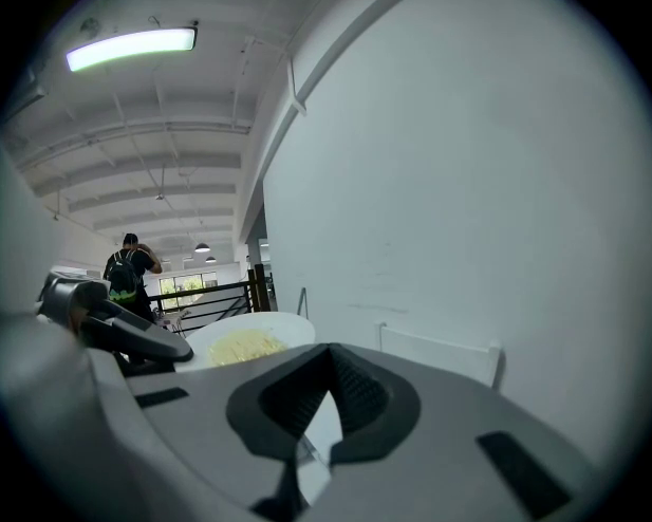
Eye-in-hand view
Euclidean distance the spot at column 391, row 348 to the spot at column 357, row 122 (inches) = 30.6
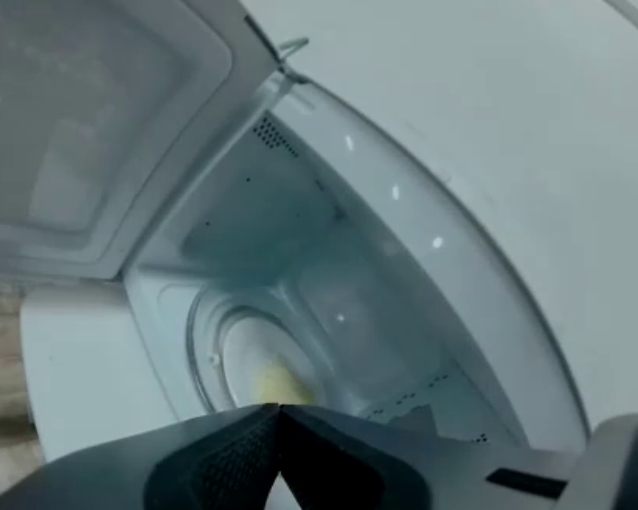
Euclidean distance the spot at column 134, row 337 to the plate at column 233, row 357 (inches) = 4.0
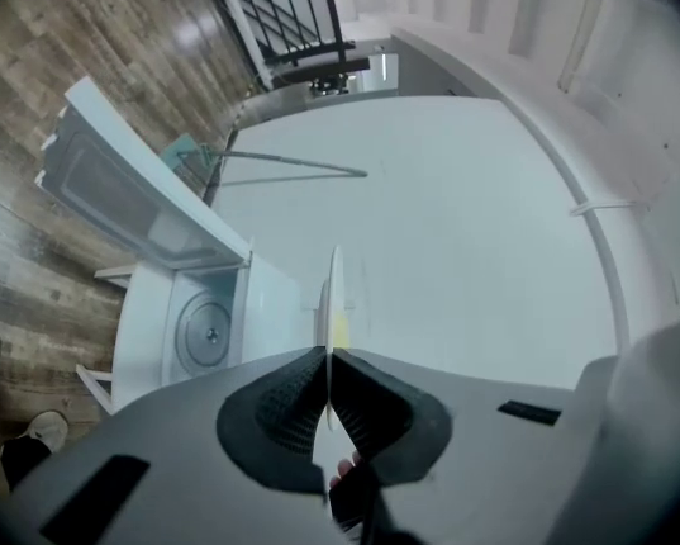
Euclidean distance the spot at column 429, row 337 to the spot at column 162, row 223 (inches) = 27.6
